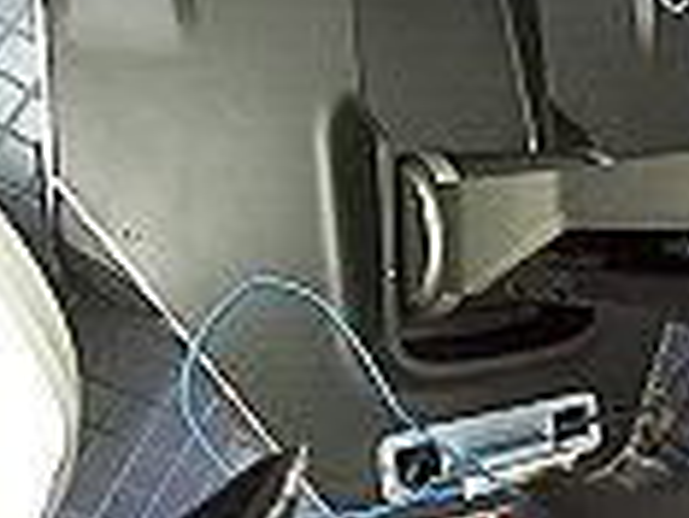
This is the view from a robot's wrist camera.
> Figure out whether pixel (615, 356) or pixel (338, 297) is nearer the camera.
That would be pixel (338, 297).
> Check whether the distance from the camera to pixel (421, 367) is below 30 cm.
no
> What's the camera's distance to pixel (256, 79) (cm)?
About 40.5 cm.
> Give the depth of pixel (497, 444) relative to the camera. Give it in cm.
Roughly 45.0 cm from the viewpoint.
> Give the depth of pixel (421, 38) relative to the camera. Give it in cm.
I'd say 48.8 cm.
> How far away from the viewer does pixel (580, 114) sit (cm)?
It's roughly 49.8 cm from the lens.
